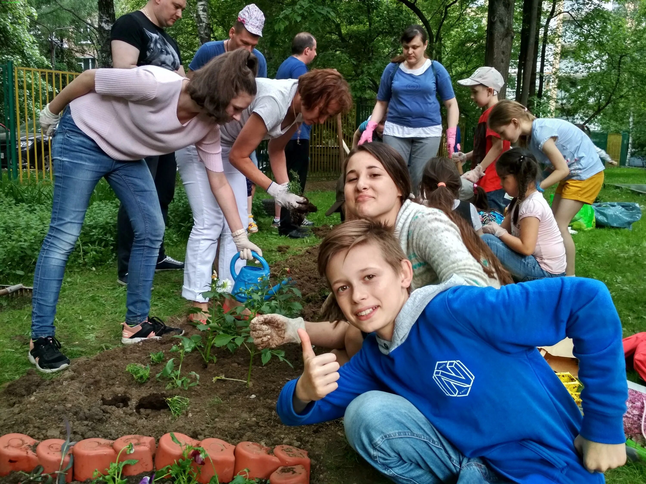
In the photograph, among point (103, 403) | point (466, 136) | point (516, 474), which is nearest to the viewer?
point (516, 474)

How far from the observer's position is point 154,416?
2127 millimetres

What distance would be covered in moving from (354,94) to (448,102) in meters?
8.19

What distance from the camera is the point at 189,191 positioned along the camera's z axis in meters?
3.23

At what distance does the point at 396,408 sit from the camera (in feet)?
5.34

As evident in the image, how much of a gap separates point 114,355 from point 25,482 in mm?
942

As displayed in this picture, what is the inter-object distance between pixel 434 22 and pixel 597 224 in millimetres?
13527

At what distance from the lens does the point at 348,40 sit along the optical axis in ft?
48.1

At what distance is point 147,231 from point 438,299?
1.72 m

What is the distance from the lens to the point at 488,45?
8.72 meters

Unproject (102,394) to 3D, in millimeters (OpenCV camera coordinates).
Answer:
(-902, 626, 2248)

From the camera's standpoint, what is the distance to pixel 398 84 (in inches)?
193

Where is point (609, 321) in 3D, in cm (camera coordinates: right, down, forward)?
(72, 20, 139)

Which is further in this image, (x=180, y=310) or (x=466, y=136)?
(x=466, y=136)

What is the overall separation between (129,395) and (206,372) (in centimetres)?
37

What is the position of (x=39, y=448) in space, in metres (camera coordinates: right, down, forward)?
(-0.92, 0.67, 1.78)

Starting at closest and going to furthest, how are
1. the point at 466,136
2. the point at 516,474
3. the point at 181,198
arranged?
the point at 516,474
the point at 181,198
the point at 466,136

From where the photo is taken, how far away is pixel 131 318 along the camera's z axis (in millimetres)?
2861

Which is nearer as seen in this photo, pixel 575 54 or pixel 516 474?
pixel 516 474

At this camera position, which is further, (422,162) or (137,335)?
(422,162)

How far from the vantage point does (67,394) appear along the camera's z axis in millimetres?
2213

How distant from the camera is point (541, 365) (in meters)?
1.58

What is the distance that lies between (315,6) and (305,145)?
15.4 feet
